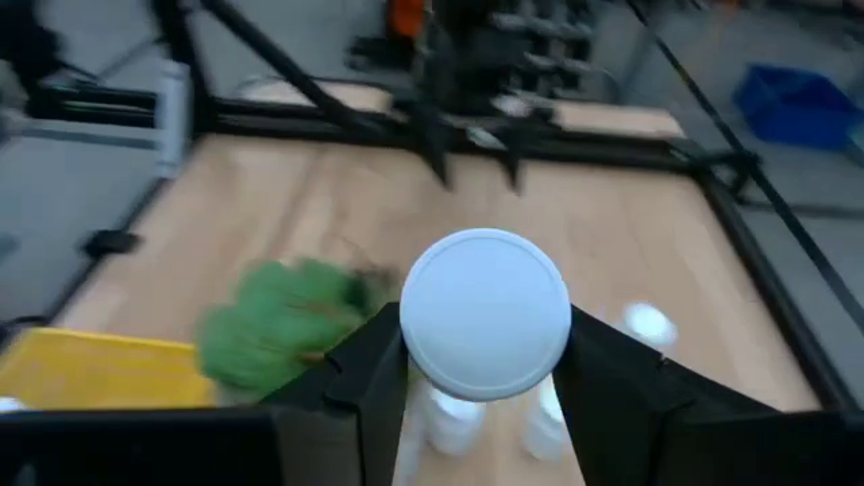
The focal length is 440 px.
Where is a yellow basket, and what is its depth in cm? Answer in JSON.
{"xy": [70, 370], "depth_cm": 36.3}
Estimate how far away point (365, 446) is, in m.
0.063
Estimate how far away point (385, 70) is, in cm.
259.2
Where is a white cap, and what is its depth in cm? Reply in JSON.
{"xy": [483, 308], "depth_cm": 9.4}
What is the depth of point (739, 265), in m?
0.537
